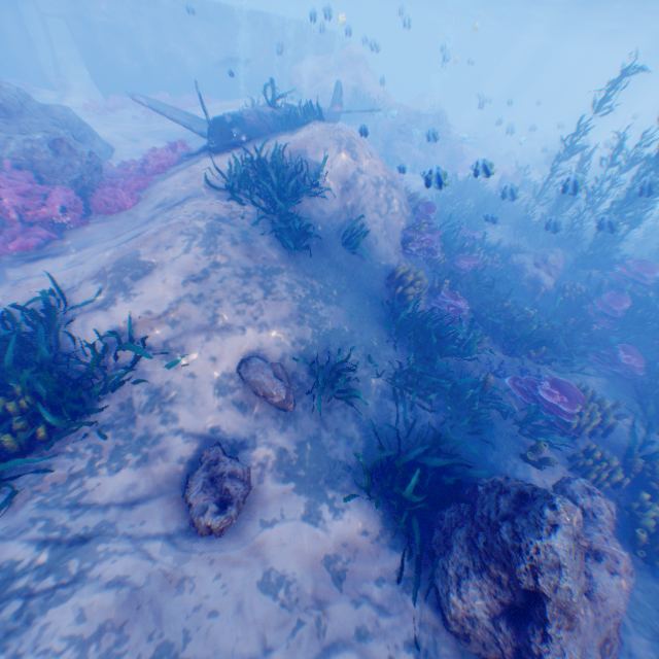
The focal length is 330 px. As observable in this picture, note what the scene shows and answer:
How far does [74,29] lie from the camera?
2025cm

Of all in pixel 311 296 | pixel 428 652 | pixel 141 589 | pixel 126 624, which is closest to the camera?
pixel 126 624

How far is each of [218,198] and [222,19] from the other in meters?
27.6

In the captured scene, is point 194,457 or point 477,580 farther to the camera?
point 194,457

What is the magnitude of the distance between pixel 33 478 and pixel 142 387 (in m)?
1.80

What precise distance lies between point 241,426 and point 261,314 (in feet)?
7.45

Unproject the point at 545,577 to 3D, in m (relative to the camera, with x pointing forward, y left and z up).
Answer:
(3.64, -2.39, -2.74)

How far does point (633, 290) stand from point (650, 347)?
2.38 metres

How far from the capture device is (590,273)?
12258 mm

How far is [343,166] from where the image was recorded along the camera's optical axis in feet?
31.9

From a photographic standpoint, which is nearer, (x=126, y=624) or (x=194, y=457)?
(x=126, y=624)

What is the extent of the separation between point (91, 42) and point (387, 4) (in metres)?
61.1

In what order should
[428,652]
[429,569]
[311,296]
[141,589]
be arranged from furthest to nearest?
1. [311,296]
2. [429,569]
3. [428,652]
4. [141,589]

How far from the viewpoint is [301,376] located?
6930mm

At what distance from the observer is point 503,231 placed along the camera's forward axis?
54.4 ft

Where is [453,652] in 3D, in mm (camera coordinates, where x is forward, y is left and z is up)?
(4254, -1602, -4167)

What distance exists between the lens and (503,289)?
12.6 metres

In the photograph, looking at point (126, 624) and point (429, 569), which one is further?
point (429, 569)

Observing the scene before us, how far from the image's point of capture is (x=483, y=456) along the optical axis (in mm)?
6848

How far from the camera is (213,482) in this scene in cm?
496

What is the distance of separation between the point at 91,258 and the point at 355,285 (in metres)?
6.47

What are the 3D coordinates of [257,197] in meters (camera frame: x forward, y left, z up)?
(8.91, 1.94, 3.58)

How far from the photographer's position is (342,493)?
223 inches
